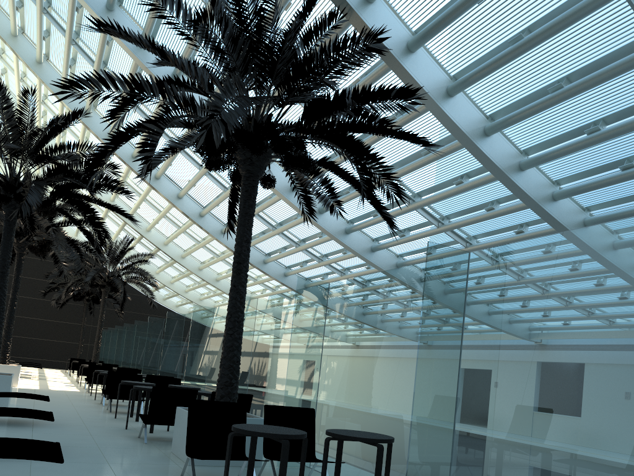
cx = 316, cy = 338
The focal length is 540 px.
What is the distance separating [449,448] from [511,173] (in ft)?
20.5

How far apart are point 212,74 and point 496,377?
245 inches

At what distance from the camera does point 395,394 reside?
6.02 meters

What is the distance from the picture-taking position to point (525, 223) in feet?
38.6

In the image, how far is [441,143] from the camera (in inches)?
414

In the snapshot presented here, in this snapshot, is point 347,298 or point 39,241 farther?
point 39,241

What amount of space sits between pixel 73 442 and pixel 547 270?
256 inches

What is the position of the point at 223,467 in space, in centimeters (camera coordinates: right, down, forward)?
(-121, 166, 698)

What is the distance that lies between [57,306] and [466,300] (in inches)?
1335

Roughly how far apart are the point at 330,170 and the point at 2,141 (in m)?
6.88

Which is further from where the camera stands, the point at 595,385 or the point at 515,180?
the point at 515,180

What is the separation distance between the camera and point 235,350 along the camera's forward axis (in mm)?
7600

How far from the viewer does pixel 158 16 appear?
6.68 meters

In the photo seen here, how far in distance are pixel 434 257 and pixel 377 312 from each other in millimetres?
1616

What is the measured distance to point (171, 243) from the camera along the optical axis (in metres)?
24.8

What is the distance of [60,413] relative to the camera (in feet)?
35.9

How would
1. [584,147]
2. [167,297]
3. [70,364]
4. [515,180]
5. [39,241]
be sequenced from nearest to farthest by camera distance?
[584,147] → [515,180] → [39,241] → [70,364] → [167,297]

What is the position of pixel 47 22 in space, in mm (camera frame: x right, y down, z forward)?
(-7669, -8994, 15352)

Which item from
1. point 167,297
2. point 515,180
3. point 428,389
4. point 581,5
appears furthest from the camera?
point 167,297

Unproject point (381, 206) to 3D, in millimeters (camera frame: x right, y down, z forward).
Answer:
(1045, -2147, 8799)

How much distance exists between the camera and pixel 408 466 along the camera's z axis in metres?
4.88

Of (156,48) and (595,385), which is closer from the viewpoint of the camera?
(595,385)

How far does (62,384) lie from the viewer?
1982cm
